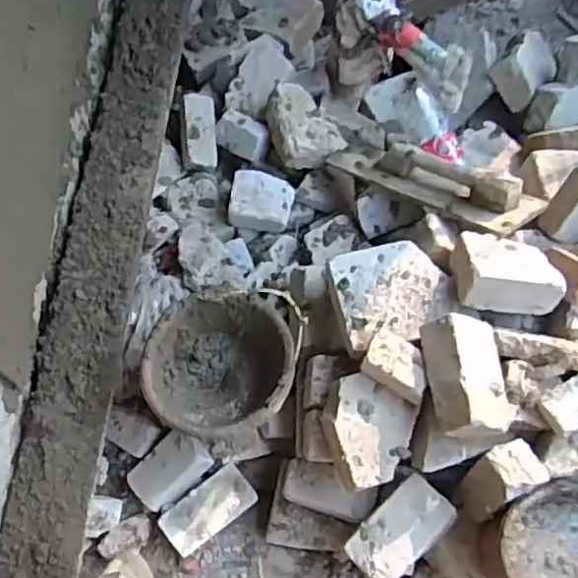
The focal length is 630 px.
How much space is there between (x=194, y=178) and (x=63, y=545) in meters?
0.883

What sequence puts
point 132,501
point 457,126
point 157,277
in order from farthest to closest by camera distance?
point 457,126, point 157,277, point 132,501

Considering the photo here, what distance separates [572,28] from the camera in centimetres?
184.7

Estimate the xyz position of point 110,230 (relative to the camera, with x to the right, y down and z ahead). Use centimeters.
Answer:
(-39.0, -12.5, 137.0)

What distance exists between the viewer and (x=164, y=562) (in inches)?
47.82

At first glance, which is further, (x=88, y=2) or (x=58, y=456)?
(x=88, y=2)

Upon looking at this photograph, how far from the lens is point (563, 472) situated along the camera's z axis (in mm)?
1052

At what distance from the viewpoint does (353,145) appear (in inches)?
60.40

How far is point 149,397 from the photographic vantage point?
1114 mm

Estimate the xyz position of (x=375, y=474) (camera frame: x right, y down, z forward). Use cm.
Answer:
(14.8, 32.0, 108.4)

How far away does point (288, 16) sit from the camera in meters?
1.798

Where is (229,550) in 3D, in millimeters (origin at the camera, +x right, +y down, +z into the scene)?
(-121, 539, 1249)

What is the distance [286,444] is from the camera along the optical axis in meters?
1.262

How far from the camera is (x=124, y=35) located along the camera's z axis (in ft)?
5.164

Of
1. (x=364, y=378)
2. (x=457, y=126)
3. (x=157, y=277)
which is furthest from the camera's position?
(x=457, y=126)

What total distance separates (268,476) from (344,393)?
0.326 meters

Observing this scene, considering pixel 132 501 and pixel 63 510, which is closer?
pixel 63 510

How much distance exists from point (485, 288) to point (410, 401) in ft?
0.765

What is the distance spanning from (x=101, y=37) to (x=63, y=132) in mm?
340

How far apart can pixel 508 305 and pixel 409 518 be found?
1.364 feet

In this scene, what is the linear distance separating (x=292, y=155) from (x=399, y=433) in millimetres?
707

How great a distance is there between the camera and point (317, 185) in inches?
59.44
